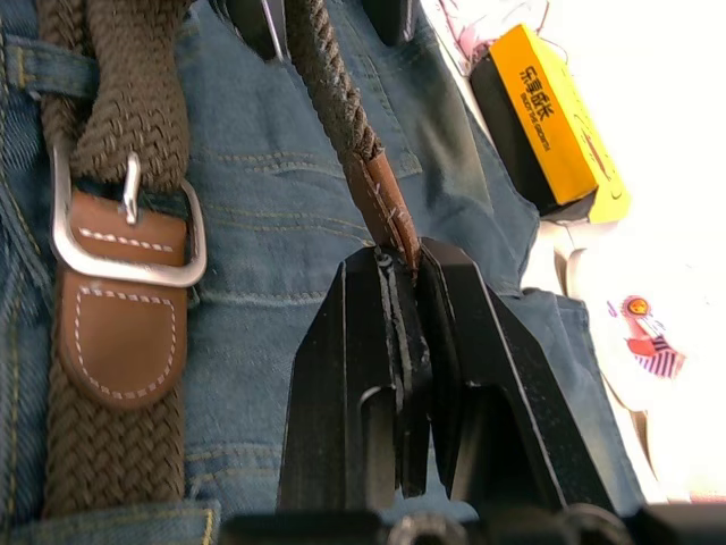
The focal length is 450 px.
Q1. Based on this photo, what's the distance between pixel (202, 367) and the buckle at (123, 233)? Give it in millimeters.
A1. Around 49 millimeters.

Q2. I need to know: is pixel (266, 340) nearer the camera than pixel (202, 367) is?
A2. no

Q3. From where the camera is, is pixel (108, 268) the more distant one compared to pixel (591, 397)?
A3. no

